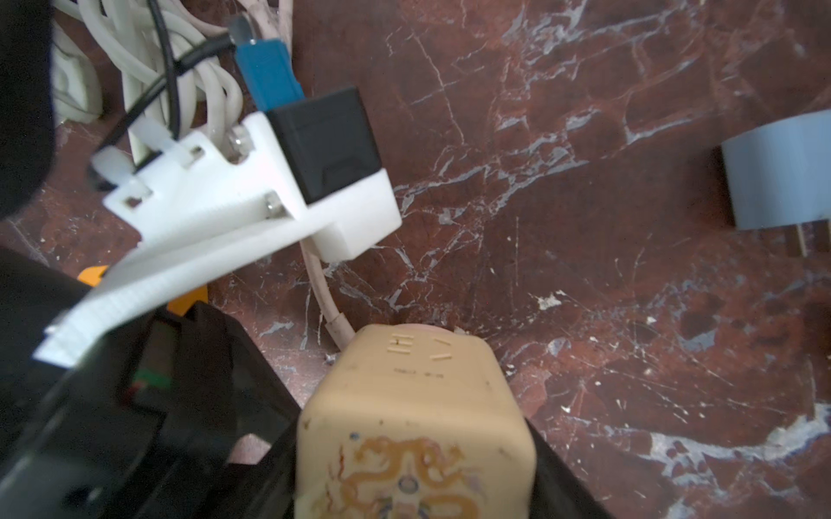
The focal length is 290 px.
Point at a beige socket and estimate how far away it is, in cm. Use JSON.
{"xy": [417, 444], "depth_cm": 6.6}
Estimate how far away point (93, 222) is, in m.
0.186
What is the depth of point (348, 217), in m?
0.093
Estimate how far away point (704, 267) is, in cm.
15.1
